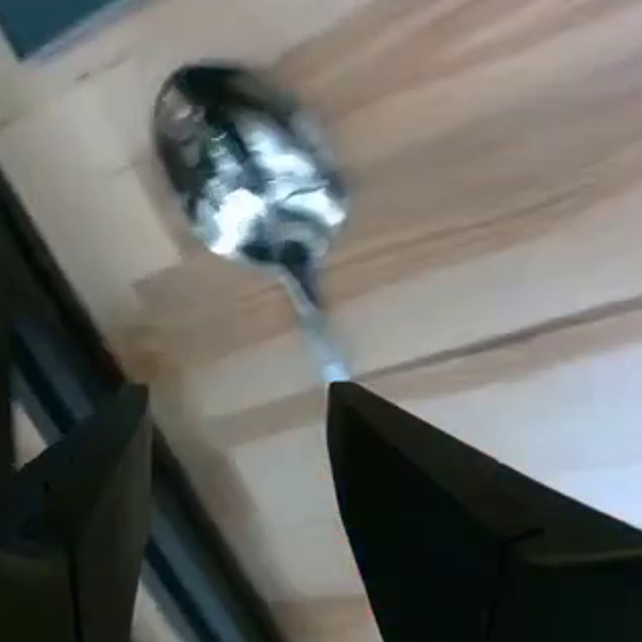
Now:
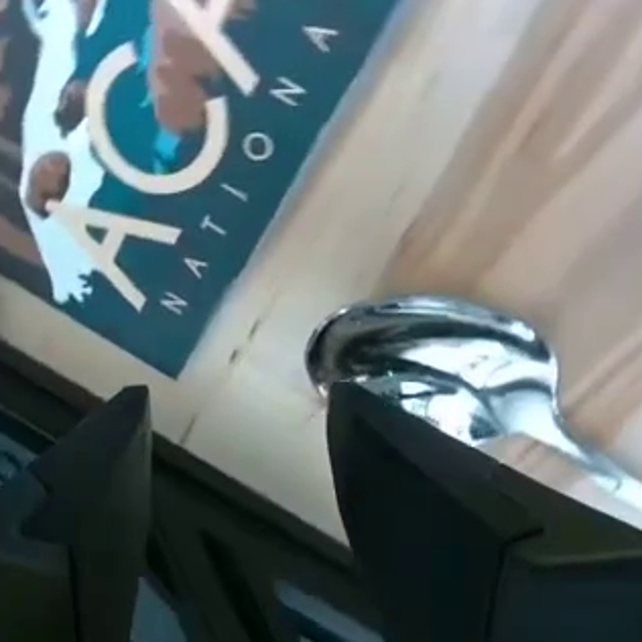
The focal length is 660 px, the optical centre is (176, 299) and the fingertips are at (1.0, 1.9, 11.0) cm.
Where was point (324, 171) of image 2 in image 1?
out of view
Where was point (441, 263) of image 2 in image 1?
[323, 82]
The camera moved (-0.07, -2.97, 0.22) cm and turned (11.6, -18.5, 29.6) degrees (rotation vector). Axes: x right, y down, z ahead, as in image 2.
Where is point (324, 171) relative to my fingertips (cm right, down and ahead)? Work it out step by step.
Match in image 1: out of view, so can't triangulate
Depth: about 12.6 cm
Right of the camera = (x - centre x) * depth / focal length = (324 - 176) * 12.6 / 660 = 2.8 cm
Down from the camera = (y - centre y) * depth / focal length = (171 - 299) * 12.6 / 660 = -2.4 cm
Offset = (right, down, depth) - fingertips = (2.8, -2.4, 12.6) - (1.0, 1.9, 11.0) = (1.8, -4.3, 1.6) cm
Would closing now pinch that exact spot? no
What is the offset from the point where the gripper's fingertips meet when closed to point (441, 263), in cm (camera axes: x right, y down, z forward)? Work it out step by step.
Match in image 1: (323, 82)
Lens distortion: small
Without the rotation = (323, 82) rotated by (-11.6, 18.5, -29.6) degrees = (441, 103)
Shift in y = 103 - 263 = -160 px
Pixels from centre = 103 - 299 = -196 px
Depth = (focal length * move down - pixels from centre * move ahead) / shift = (660 * (-2.97) - (-196) * 0.22) / (-160) = (-1960.2 - (-43.12)) / (-160) = -1917.08 / (-160) = 12.0 cm
Right of the camera = (x - centre x) * depth / focal length = (441 - 176) * 12.0 / 660 = 4.8 cm
Down from the camera = (y - centre y) * depth / focal length = (263 - 299) * 12.0 / 660 = -0.7 cm
Offset = (right, down, depth) - fingertips = (4.8, -0.7, 12.0) - (1.0, 1.9, 11.0) = (3.8, -2.6, 1.0) cm
Would closing now pinch that exact spot? no
